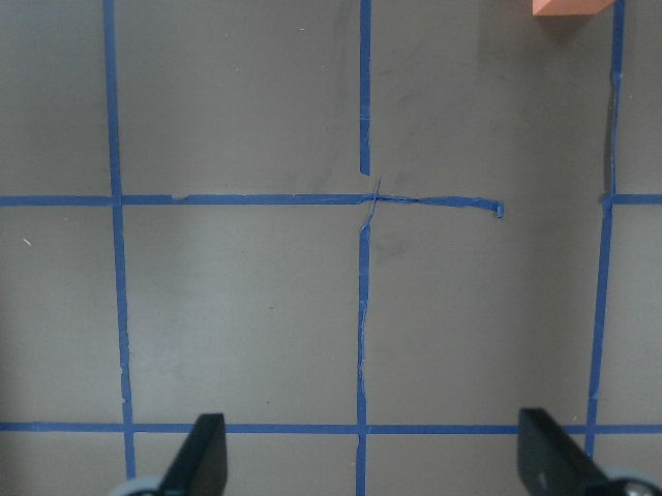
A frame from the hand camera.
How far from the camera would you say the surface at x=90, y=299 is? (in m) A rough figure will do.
0.48 meters.
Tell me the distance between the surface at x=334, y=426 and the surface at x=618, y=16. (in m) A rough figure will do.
0.48 meters.
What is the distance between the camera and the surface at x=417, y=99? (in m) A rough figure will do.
0.45 meters.
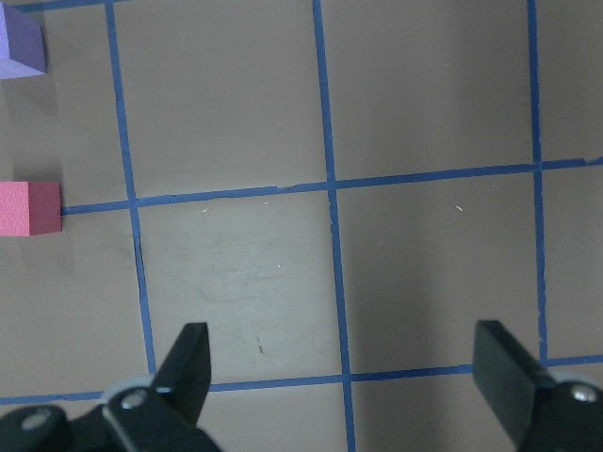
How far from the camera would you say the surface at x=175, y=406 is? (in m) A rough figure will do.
0.11 meters.
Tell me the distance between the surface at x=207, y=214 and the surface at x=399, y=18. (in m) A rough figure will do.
0.32 meters.
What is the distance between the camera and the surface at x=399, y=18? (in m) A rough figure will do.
0.50 meters.
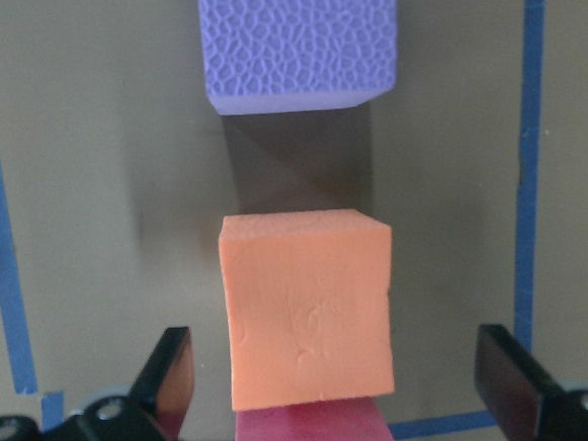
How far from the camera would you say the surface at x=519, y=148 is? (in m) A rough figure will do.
0.22 meters.
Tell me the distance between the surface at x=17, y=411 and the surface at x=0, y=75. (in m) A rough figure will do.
0.15 meters.
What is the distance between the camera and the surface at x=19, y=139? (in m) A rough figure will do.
0.20 meters.
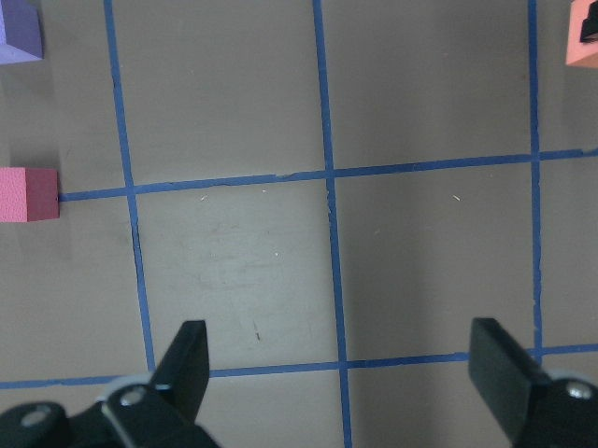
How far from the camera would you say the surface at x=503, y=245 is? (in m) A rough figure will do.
0.52 meters.
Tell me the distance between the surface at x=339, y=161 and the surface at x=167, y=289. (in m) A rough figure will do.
0.26 meters.
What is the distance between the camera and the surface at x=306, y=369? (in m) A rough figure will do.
0.54 meters.
